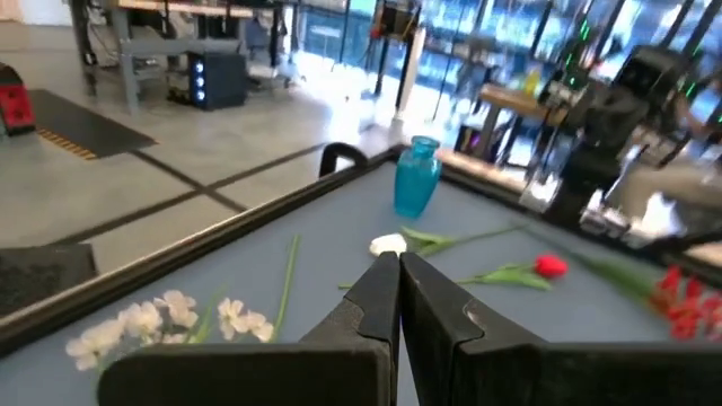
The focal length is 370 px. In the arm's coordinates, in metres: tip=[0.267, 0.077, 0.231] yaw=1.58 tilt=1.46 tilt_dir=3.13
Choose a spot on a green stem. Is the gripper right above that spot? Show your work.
Green stem: at (297, 237)
Going straight down, the gripper lands: below the picture
Offset right in the picture: about -0.069 m
Offset up in the picture: about 0.347 m
Picture right, in the arm's axes = (cos(yaw), sin(yaw)) = (cos(1.58), sin(1.58)) = (-0.009, 1.000)
Picture up, in the arm's axes = (-sin(yaw), cos(yaw)) = (-1.000, -0.009)
Move = offset right * picture right + offset up * picture up = -0.069 * (-0.009, 1.000) + 0.347 * (-1.000, -0.009) = (-0.346, -0.072) m
Goal = tip + move = (0.267, 0.077) + (-0.346, -0.072) = (-0.079, 0.005) m
Length of the move = sqrt((-0.346)^2 + (-0.072)^2) = 0.353 m
Lined up (within 0.02 m)? 0.353 >= 0.02, so no
